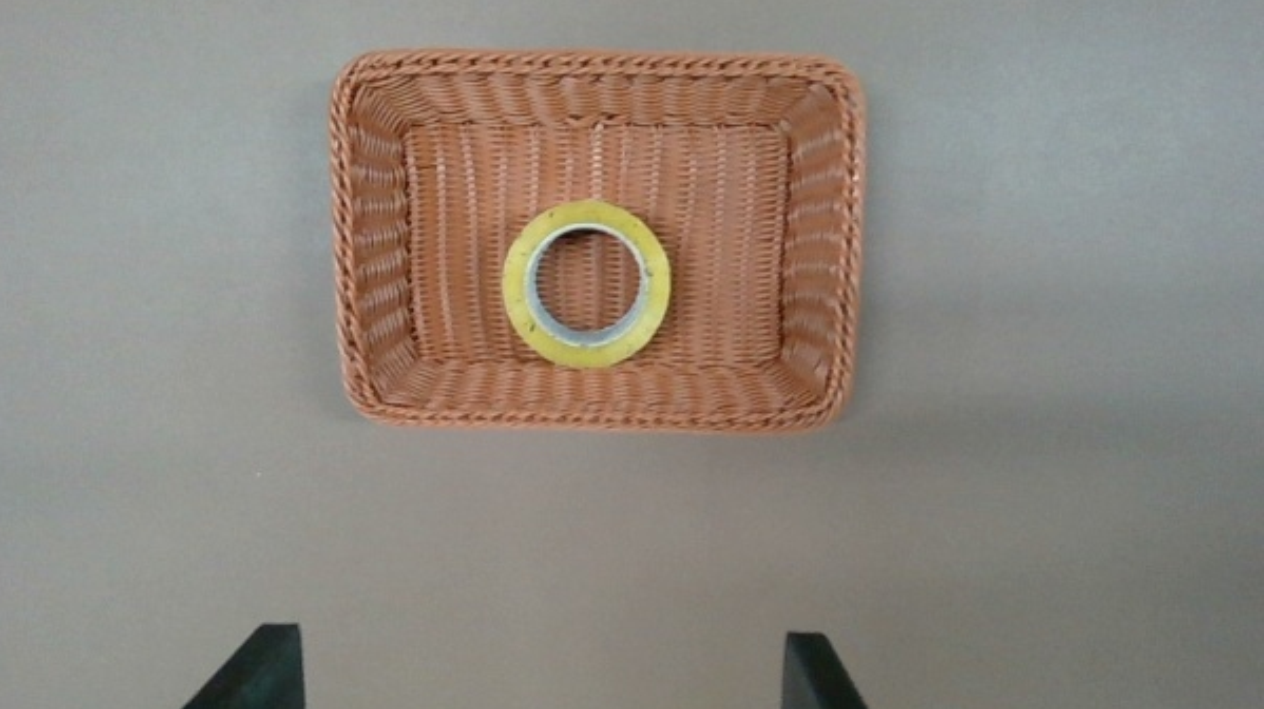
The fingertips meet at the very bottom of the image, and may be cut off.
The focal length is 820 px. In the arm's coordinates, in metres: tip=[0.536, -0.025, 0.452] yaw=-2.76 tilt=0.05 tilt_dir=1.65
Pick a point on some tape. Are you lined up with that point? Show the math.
Tape: pixel (585, 349)
Going straight down, the gripper lands at: (590, 372)
Offset right in the picture ≈ -0.002 m
Offset up in the picture ≈ 0.021 m
Picture right, in the arm's axes = (cos(yaw), sin(yaw)) = (cos(-2.76), sin(-2.76)) = (-0.928, -0.372)
Picture up, in the arm's axes = (-sin(yaw), cos(yaw)) = (0.372, -0.928)
Move = offset right × picture right + offset up × picture up = -0.002 × (-0.928, -0.372) + 0.021 × (0.372, -0.928) = (0.010, -0.019) m
New position = tip + move = (0.536, -0.025) + (0.010, -0.019) = (0.546, -0.044) m
Distance to move = √(0.010² + (-0.019)²) = 0.021 m
Lined up (within 0.02 m)? 0.021 ≥ 0.02, so no
